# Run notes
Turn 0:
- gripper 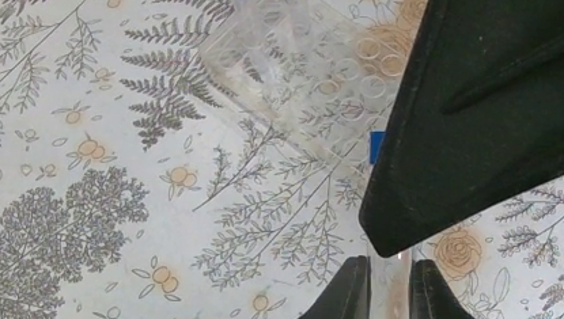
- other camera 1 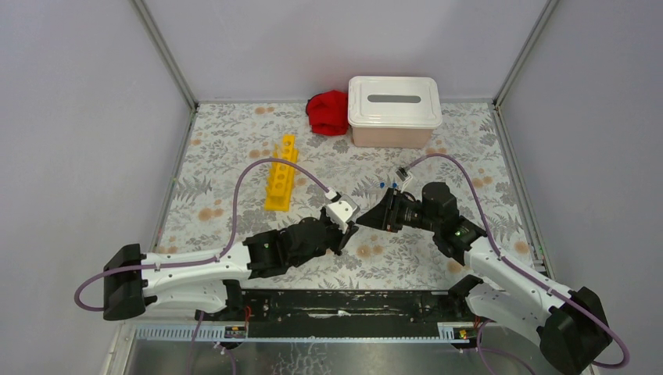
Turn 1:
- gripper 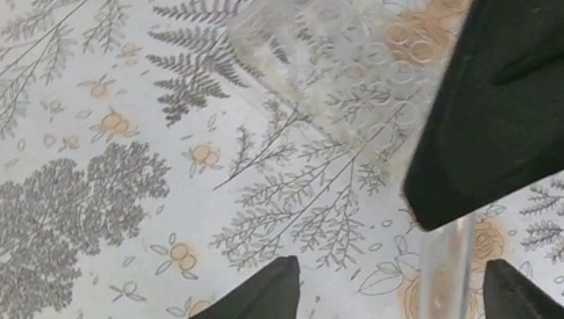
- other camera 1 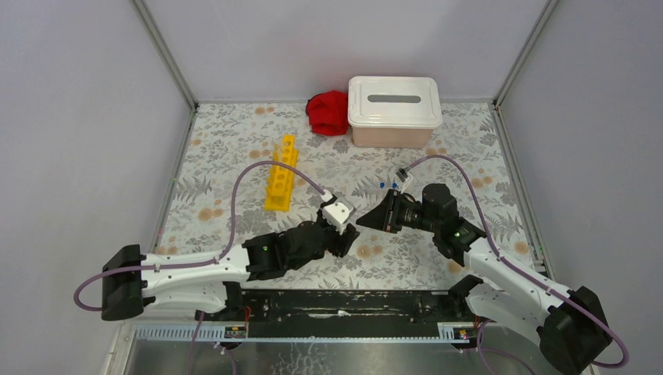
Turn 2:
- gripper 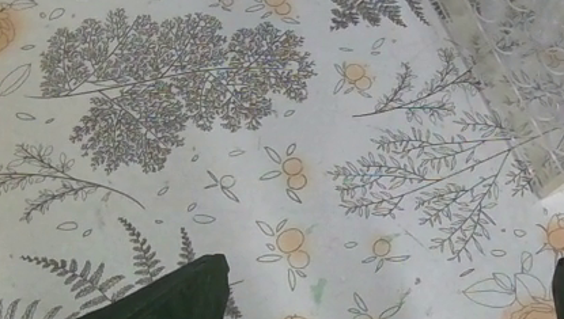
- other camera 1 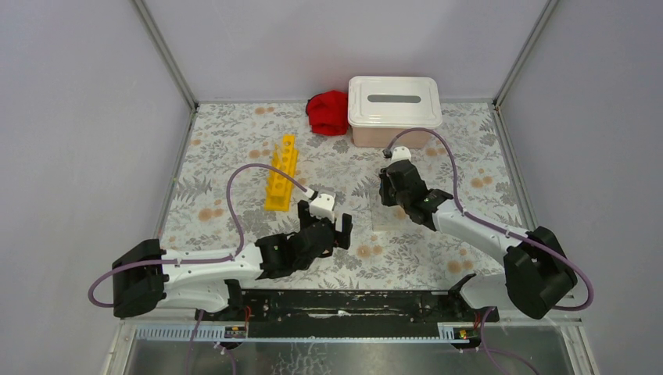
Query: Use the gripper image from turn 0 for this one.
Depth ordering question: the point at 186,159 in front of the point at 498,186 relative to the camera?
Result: no
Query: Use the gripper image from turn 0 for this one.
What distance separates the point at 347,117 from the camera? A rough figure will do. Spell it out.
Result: thirty-seven centimetres
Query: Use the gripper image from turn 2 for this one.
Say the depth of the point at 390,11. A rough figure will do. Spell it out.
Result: thirty-two centimetres
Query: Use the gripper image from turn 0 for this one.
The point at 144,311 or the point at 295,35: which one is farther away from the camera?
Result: the point at 295,35
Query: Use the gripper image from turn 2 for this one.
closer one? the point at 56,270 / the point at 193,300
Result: the point at 193,300
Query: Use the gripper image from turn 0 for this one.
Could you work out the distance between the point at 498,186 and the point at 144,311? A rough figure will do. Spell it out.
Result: twenty-six centimetres
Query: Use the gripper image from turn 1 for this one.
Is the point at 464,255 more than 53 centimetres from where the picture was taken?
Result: no
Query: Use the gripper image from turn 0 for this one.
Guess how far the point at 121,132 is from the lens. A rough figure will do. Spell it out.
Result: thirty-nine centimetres
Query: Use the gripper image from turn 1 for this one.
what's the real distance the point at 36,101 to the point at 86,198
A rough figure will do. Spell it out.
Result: eight centimetres
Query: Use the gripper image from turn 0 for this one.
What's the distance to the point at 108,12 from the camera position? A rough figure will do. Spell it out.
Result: forty-three centimetres
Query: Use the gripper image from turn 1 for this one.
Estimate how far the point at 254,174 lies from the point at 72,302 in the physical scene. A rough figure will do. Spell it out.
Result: twelve centimetres
